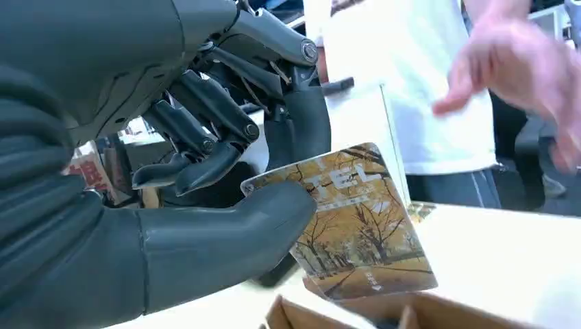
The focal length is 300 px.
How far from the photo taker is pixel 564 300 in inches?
11.68

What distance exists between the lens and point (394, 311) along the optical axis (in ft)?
0.642

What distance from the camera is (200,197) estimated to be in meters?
0.757

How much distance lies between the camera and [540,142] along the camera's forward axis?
0.785m

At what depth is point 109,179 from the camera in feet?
3.556

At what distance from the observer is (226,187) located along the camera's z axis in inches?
30.83

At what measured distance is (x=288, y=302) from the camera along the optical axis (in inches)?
9.19

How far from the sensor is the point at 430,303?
175mm

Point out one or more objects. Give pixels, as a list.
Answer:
- card (357,219)
